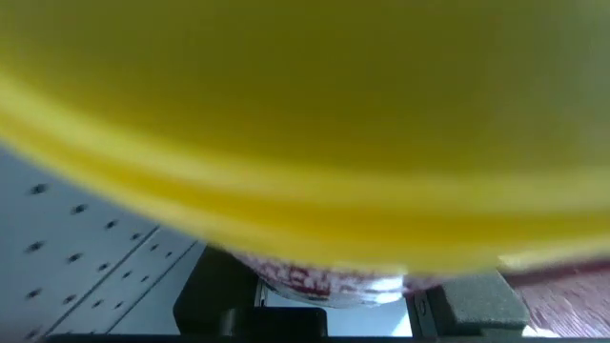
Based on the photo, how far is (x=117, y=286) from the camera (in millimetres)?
209

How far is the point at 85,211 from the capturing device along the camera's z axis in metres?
0.156

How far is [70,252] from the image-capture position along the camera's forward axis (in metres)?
0.162

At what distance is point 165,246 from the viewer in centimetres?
22.6

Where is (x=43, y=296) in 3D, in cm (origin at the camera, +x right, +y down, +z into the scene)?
(-14.0, 6.5, 16.4)

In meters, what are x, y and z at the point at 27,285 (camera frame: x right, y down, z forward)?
(-0.137, 0.055, 0.152)

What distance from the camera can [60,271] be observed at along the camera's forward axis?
0.538 ft

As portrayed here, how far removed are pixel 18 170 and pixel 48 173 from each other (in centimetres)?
1.2

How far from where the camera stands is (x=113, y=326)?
0.753 feet

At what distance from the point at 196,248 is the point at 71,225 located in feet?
0.379

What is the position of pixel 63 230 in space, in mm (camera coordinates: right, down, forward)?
(-119, 27, 151)

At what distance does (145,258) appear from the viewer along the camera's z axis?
0.708 feet

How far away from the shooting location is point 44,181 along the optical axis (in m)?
0.131

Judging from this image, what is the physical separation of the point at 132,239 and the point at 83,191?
0.056m

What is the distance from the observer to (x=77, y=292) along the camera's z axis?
183mm

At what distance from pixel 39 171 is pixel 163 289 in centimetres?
14.5

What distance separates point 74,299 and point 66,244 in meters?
0.049
